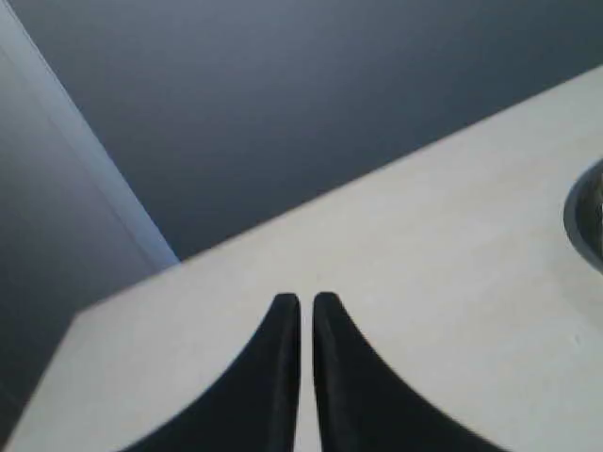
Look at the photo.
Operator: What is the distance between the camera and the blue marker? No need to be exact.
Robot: no blue marker in view
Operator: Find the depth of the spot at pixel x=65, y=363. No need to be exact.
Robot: 68 cm
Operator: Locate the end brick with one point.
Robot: no end brick visible
